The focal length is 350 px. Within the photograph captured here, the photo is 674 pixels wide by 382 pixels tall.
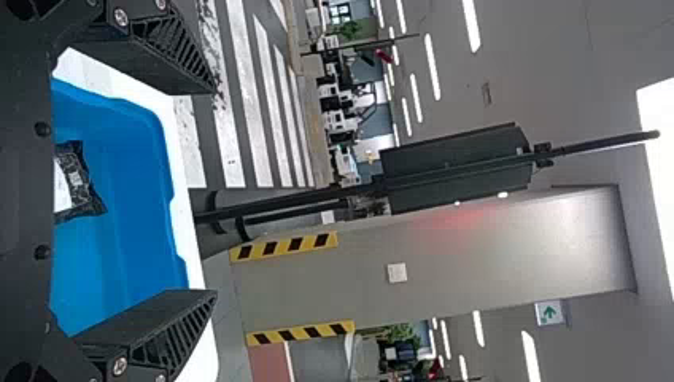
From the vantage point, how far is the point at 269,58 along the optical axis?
4.821 meters

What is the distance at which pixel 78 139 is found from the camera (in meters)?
0.421

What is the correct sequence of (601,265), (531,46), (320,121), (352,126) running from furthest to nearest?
(352,126) → (320,121) → (531,46) → (601,265)

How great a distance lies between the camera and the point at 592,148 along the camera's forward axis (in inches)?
61.76

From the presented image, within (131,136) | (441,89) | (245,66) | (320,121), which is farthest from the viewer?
(320,121)

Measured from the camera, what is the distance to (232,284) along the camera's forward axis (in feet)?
8.081

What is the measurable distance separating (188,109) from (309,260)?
4.312ft

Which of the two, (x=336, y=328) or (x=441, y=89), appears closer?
(x=336, y=328)

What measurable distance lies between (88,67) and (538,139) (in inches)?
140.73

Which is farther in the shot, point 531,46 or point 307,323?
point 531,46

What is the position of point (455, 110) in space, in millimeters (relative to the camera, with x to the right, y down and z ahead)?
(1928, -1345, 5880)

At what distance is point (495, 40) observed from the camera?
12.651ft

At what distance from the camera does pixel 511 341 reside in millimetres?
4801

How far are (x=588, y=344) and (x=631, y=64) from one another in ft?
7.500

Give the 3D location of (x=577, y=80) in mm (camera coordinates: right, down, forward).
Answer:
(1743, -807, 2533)

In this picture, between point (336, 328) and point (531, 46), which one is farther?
point (531, 46)

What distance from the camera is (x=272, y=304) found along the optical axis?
8.140 ft

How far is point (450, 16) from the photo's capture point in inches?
209.85

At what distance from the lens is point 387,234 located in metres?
2.419

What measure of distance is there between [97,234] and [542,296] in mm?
2612

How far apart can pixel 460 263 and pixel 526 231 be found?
0.497m

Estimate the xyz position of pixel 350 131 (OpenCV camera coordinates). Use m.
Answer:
(0.222, -1.600, 9.531)

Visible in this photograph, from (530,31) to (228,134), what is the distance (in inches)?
111.25
